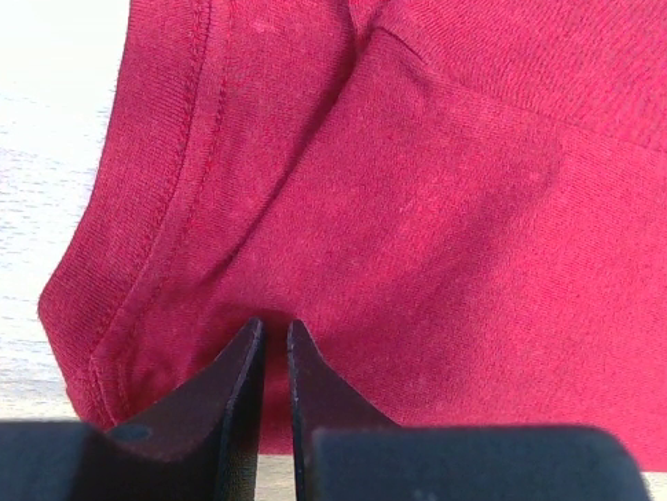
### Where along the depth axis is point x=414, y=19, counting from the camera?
13.7 centimetres

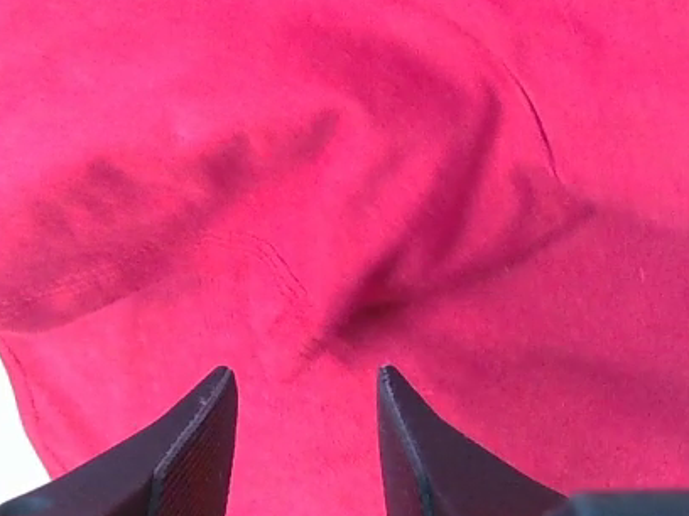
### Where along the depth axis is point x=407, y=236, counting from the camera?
16.0 centimetres

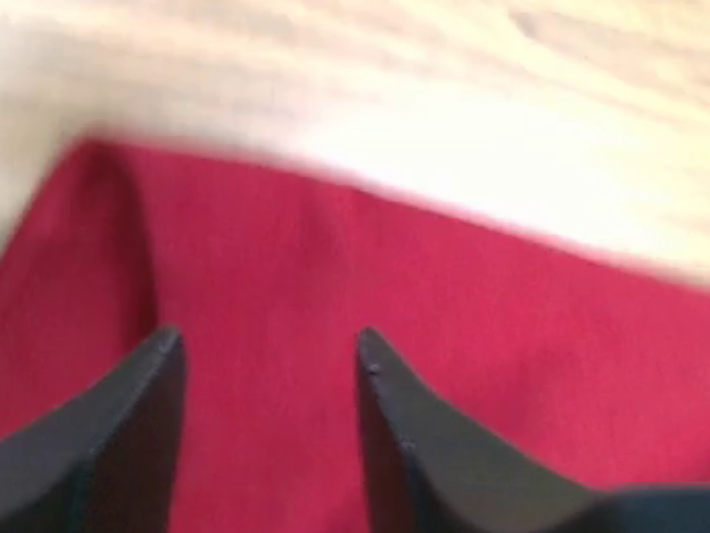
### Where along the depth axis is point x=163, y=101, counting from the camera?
20.8 centimetres

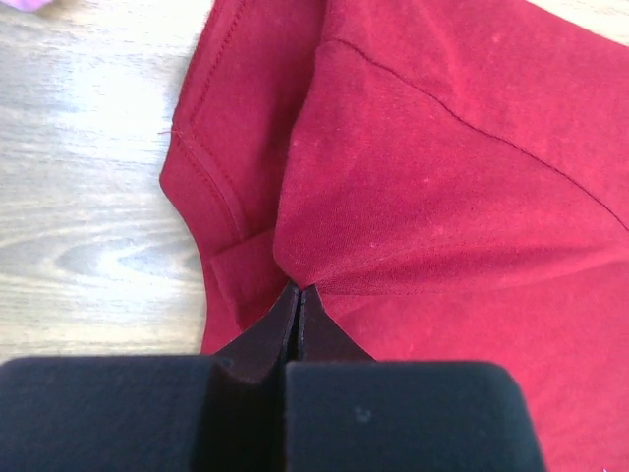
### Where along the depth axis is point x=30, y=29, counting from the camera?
13.3 centimetres

